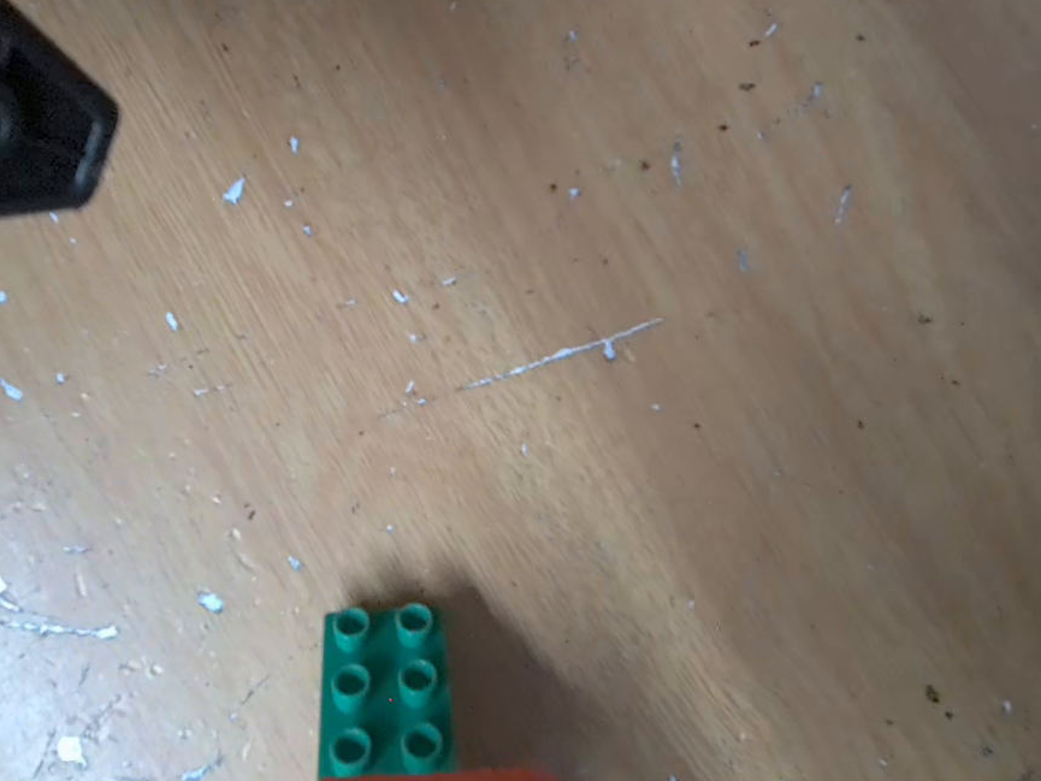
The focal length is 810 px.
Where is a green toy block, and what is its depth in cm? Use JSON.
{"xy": [385, 715], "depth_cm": 19.2}
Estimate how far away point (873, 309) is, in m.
0.233
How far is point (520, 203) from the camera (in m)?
0.230
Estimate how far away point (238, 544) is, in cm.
22.3
